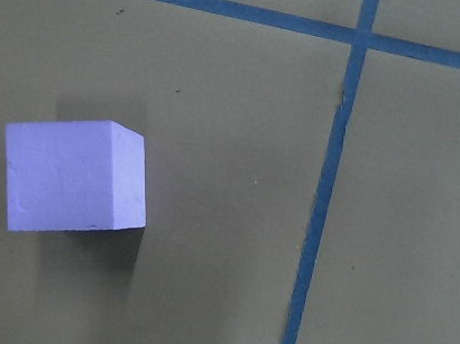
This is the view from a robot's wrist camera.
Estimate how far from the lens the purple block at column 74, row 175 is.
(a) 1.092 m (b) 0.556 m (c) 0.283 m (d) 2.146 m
c
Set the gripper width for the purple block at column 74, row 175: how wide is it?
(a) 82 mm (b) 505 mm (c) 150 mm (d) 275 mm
a
